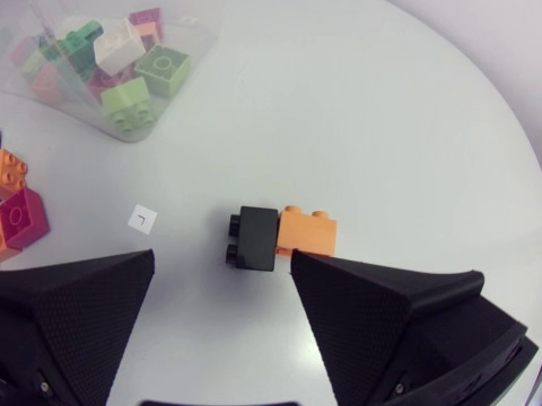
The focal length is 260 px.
[request] What's the distance to the spot at pixel (217, 387) from the camera position?
A) 29 mm
B) 127 mm
C) 61 mm
D) 14 mm
[reply] B)
[request] How much distance separates the camera from the spot at pixel (352, 197)?
A) 118 mm
B) 177 mm
[reply] B)
[request] distance camera the spot at pixel (215, 91)
A) 181 mm
B) 97 mm
[reply] A)
[request] Compare the depth of the spot at pixel (264, 311) and the spot at pixel (388, 171); which is closer to the camera?
A) the spot at pixel (264, 311)
B) the spot at pixel (388, 171)
[reply] A)
[request] Can you tell how far the spot at pixel (367, 65) is from the camera?
A) 359 mm
B) 224 mm
[reply] B)
